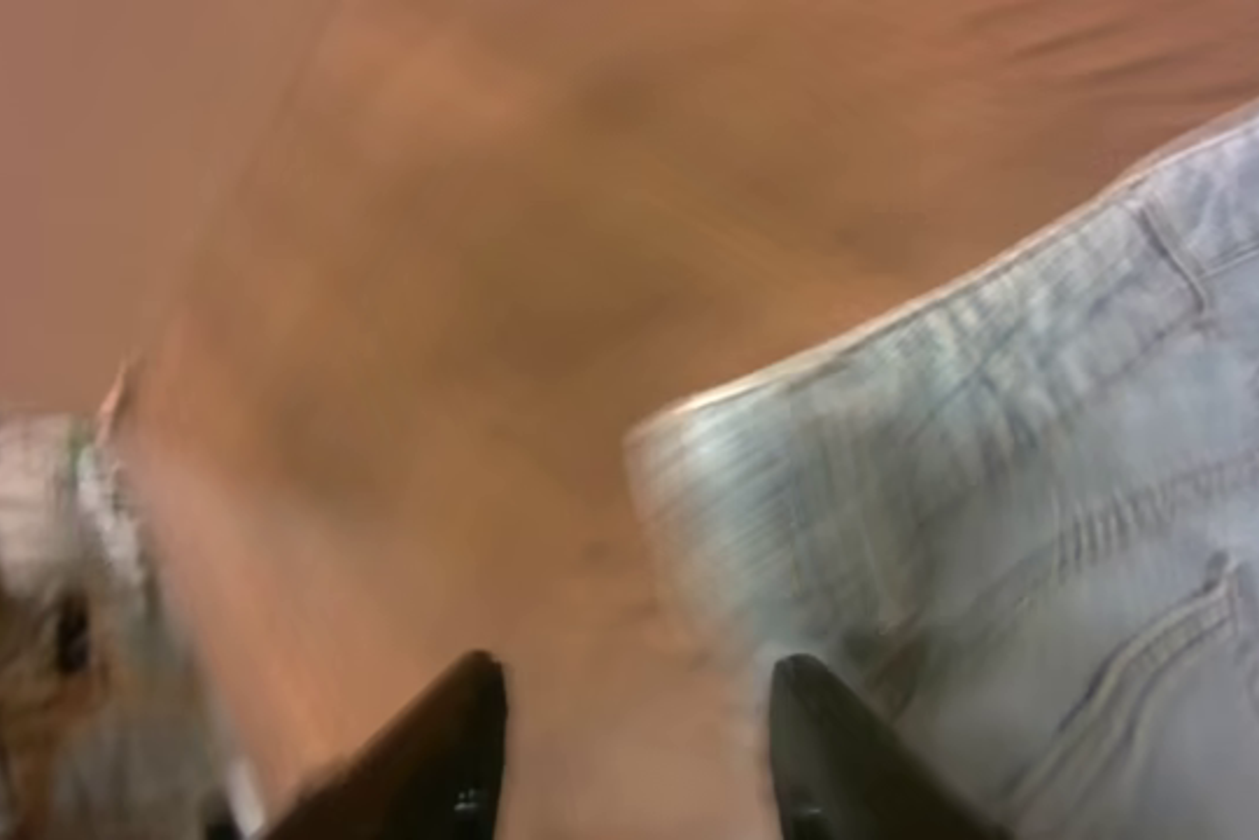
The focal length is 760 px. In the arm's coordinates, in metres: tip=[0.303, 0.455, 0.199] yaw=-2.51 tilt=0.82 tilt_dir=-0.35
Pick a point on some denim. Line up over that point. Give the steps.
Denim: pixel (1031, 502)
Going straight down, the gripper lands at: (922, 630)
Error right in the picture ≈ 0.037 m
Error up in the picture ≈ 0.040 m
Picture right, in the arm's axes = (cos(yaw), sin(yaw)) = (cos(-2.51), sin(-2.51)) = (-0.807, -0.590)
Picture up, in the arm's axes = (-sin(yaw), cos(yaw)) = (0.590, -0.807)
Move = error right · picture right + error up · picture up = 0.037 · (-0.807, -0.590) + 0.040 · (0.590, -0.807) = (-0.006, -0.054) m
Goal = tip + move = (0.303, 0.455) + (-0.006, -0.054) = (0.297, 0.401) m
Distance to move = √((-0.006)² + (-0.054)²) = 0.054 m
Lined up to begin with (within 0.02 m)? 0.054 ≥ 0.02, so no
